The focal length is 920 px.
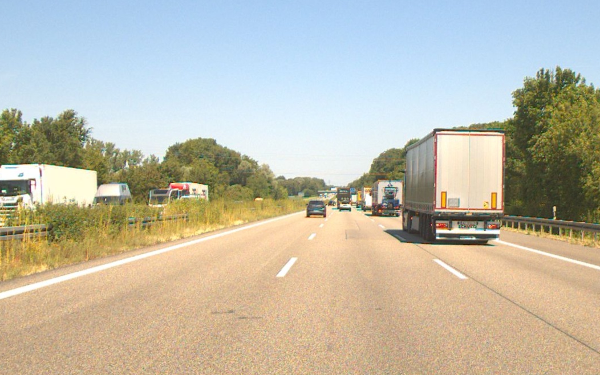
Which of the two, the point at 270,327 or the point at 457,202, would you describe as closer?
the point at 270,327

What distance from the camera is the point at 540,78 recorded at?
60.9 meters

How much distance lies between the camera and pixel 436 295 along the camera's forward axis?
14829 millimetres

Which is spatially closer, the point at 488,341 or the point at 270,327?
the point at 488,341

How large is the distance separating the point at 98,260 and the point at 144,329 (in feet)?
41.2

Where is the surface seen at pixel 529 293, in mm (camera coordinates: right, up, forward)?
(3897, -1716, 15418)

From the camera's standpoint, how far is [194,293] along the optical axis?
1493 cm

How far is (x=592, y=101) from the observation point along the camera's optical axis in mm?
49561

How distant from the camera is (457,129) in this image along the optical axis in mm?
31741

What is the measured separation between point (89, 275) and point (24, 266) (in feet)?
6.67

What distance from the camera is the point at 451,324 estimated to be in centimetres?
1138

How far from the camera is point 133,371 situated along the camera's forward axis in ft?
27.1

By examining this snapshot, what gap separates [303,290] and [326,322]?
13.4ft

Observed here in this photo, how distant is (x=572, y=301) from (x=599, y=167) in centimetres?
3466

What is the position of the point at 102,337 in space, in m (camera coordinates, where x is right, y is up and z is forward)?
(-2.17, -1.58, 10.35)

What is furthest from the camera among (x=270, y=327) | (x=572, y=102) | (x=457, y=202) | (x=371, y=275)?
(x=572, y=102)

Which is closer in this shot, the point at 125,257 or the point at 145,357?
the point at 145,357

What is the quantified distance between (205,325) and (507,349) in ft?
12.3

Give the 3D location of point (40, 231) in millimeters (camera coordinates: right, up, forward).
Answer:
(-5892, -944, 21483)

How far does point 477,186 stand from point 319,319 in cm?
2068

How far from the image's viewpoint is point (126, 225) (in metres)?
32.1

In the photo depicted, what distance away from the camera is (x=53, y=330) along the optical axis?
35.6ft

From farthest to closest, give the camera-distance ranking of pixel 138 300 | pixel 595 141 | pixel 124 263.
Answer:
1. pixel 595 141
2. pixel 124 263
3. pixel 138 300
